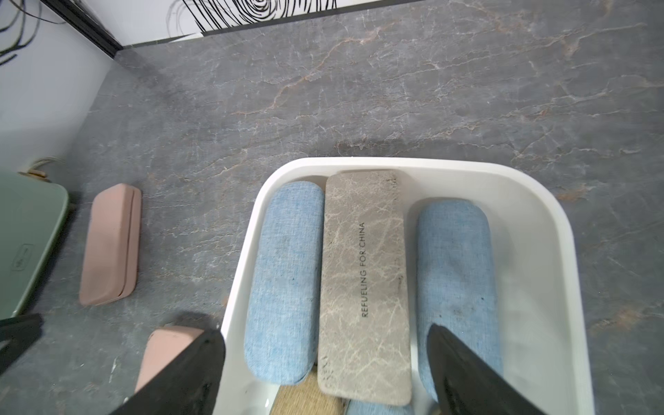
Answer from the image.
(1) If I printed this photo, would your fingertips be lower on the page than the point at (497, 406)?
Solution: No
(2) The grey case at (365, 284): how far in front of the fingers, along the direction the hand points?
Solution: 7.3 cm
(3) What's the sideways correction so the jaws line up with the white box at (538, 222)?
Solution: Right 15.0 cm
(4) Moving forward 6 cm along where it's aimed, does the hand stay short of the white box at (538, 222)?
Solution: Yes
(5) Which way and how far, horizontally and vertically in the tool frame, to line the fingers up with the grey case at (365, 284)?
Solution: Right 2.9 cm and down 4.1 cm
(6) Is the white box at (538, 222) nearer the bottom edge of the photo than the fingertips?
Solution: No
